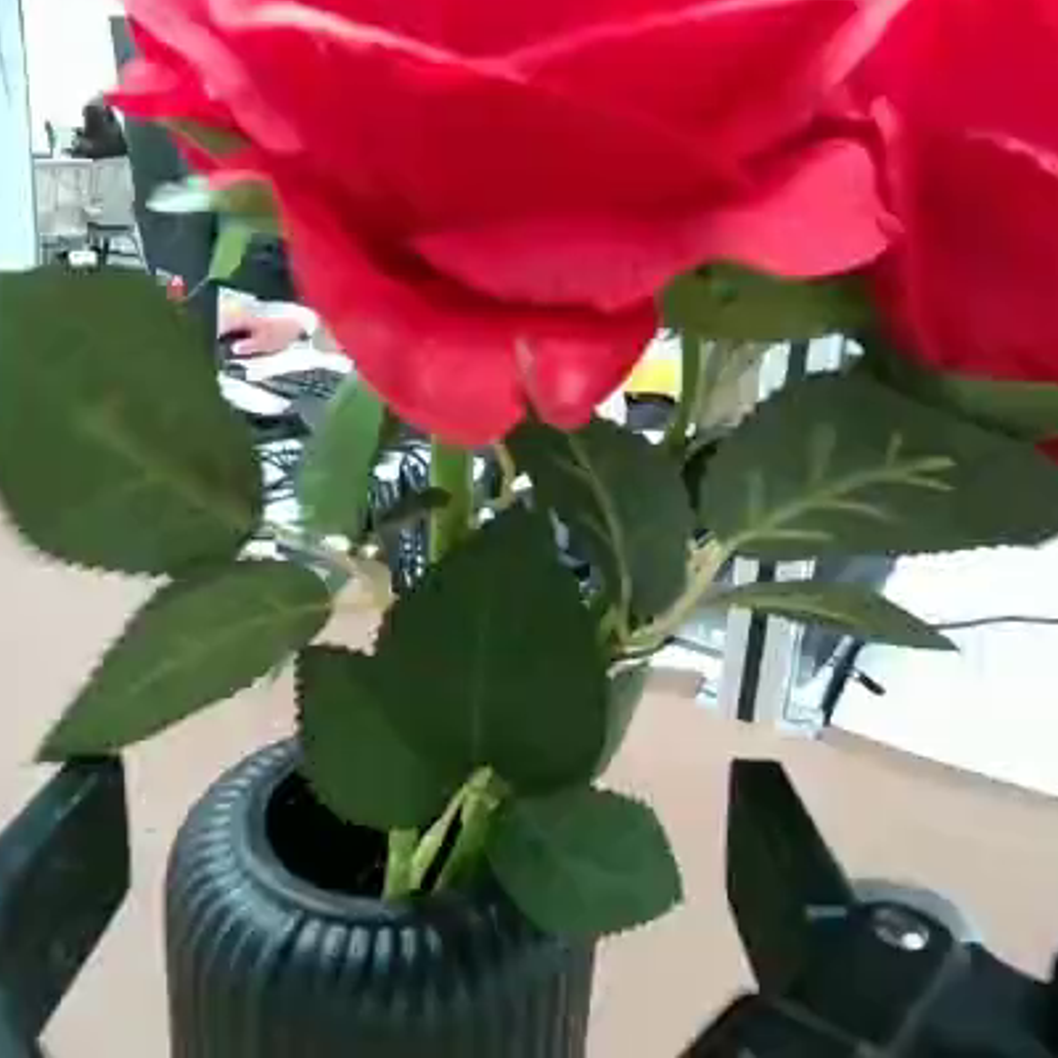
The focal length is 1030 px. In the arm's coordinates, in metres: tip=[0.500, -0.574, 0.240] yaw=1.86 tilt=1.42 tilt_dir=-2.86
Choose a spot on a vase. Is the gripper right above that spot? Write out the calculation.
Vase: at (355, 964)
Going straight down, the gripper lands at: (421, 1021)
Offset right in the image ≈ -0.012 m
Offset up in the image ≈ 0.009 m
Image right, in the arm's axes = (cos(yaw), sin(yaw)) = (cos(1.86), sin(1.86)) = (-0.285, 0.958)
Image up, in the arm's axes = (-sin(yaw), cos(yaw)) = (-0.958, -0.285)
Move = offset right · image right + offset up · image up = -0.012 · (-0.285, 0.958) + 0.009 · (-0.958, -0.285) = (-0.005, -0.014) m
Target = tip + move = (0.500, -0.574) + (-0.005, -0.014) = (0.495, -0.588) m
Distance to move = √((-0.005)² + (-0.014)²) = 0.015 m
Lined up (within 0.02 m)? 0.015 < 0.02, so yes
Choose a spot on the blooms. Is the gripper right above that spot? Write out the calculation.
Blooms: at (538, 136)
Going straight down, the gripper lands at: (421, 1021)
Offset right in the image ≈ 0.009 m
Offset up in the image ≈ -0.022 m (measured in the arm's xy plane; from this camera angle, the point appears above the landing spot)
Image right, in the arm's axes = (cos(yaw), sin(yaw)) = (cos(1.86), sin(1.86)) = (-0.285, 0.958)
Image up, in the arm's axes = (-sin(yaw), cos(yaw)) = (-0.958, -0.285)
Move = offset right · image right + offset up · image up = 0.009 · (-0.285, 0.958) + (-0.022) · (-0.958, -0.285) = (0.019, 0.015) m
Target = tip + move = (0.500, -0.574) + (0.019, 0.015) = (0.519, -0.559) m
Distance to move = √(0.019² + 0.015²) = 0.024 m
Lined up (within 0.02 m)? 0.024 ≥ 0.02, so no
